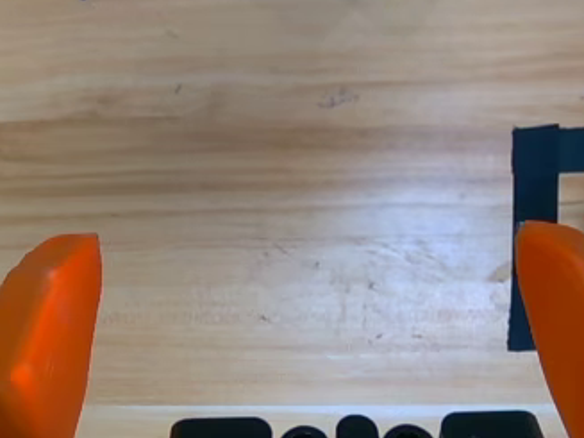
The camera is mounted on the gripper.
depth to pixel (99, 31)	31.1 cm.
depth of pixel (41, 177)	32.4 cm.
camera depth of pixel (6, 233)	32.9 cm.
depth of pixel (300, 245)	32.5 cm.
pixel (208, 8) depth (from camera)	30.7 cm.
